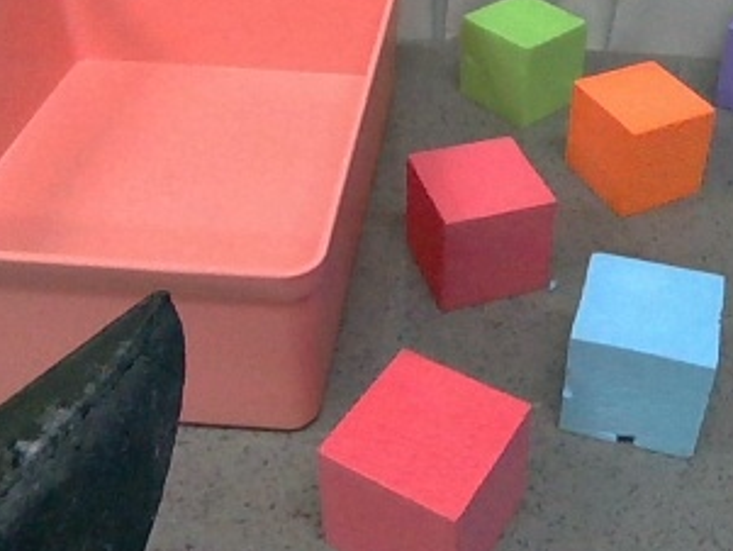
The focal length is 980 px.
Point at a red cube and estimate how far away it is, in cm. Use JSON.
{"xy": [480, 206], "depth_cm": 47.7}
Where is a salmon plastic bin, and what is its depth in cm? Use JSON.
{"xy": [140, 108], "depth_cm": 64.5}
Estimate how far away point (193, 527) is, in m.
0.391
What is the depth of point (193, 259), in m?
0.525
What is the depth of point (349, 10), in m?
0.670
